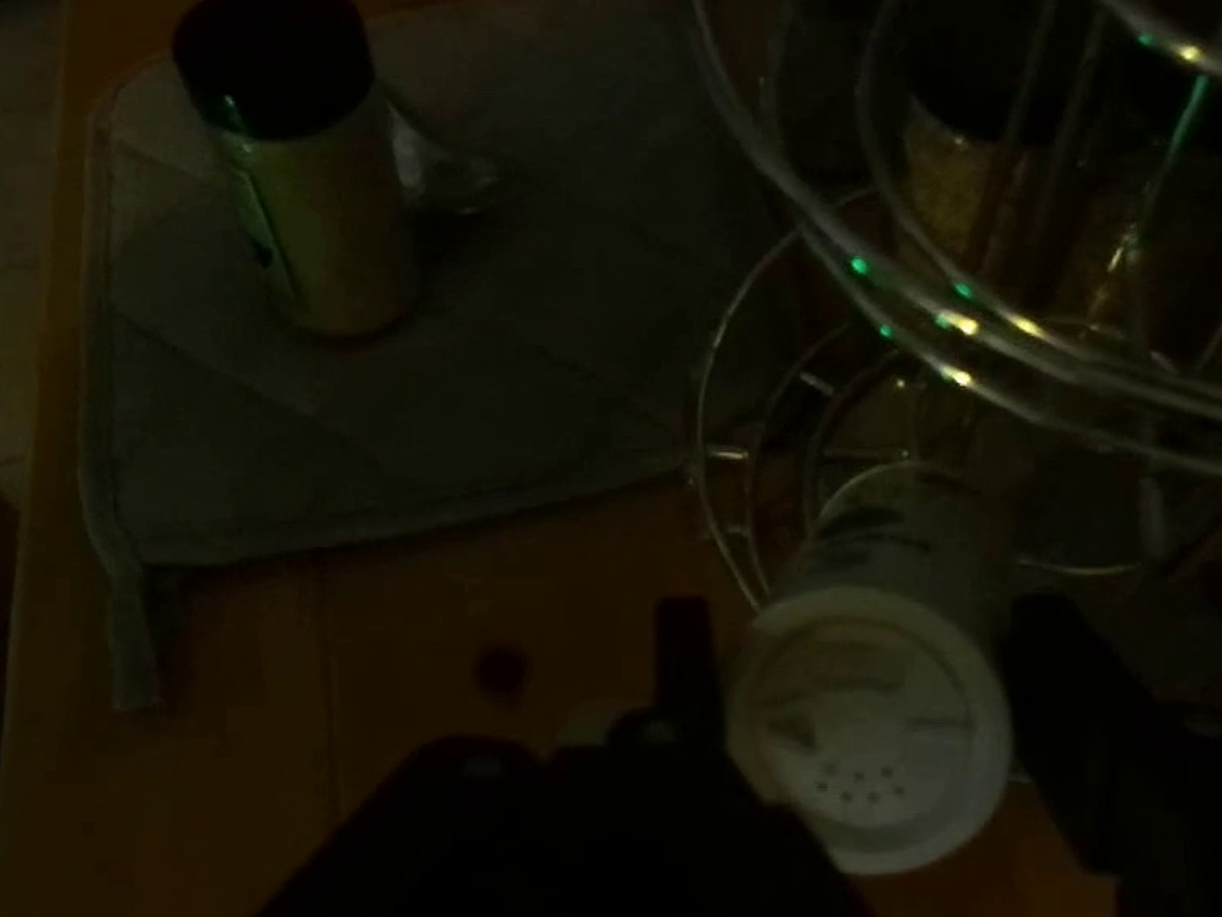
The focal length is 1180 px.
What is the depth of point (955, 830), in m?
0.154
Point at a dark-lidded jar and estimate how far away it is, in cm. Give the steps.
Location: (303, 160)
Edges: (230, 189), (388, 123)
Size in the image = √((388 - 230)² + (189 - 123)²) = 171 px
Actual size ≈ 4.3 cm
Depth = focal length · actual size / size in the image = 1180 · 4.3 / 171 = 29.7 cm
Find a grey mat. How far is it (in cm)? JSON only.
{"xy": [520, 351], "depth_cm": 33.9}
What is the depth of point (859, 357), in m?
0.332
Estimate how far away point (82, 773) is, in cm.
28.4
